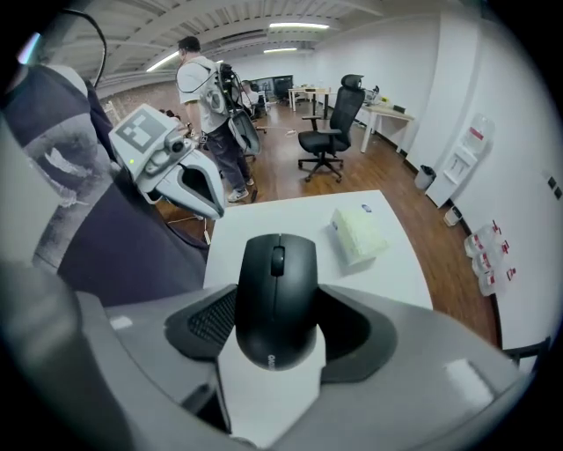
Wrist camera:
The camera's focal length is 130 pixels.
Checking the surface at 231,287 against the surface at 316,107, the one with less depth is the surface at 231,287.
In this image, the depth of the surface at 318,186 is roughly five feet.
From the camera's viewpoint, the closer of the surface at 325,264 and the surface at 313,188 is the surface at 325,264.
